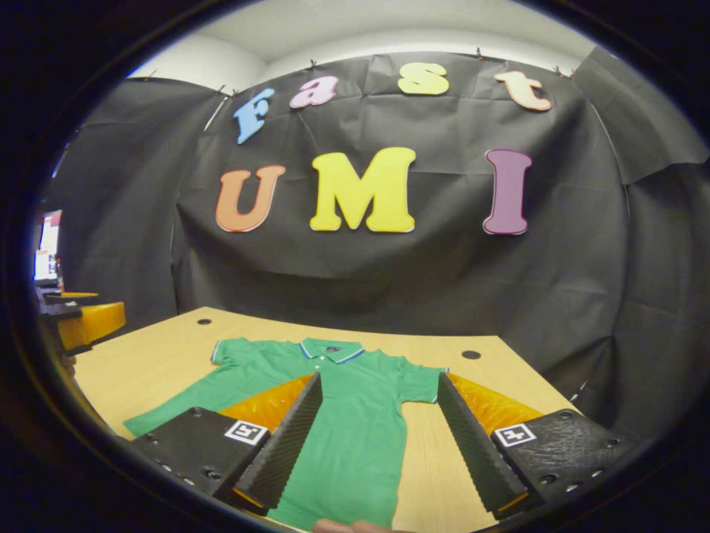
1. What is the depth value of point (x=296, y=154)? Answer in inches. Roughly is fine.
31 in
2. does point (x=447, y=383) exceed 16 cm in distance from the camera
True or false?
false
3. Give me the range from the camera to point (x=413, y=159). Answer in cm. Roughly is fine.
66 cm
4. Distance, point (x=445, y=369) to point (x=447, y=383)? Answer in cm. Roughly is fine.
42 cm
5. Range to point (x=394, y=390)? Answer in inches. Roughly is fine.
16 in
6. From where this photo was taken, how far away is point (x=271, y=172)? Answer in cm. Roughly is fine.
83 cm
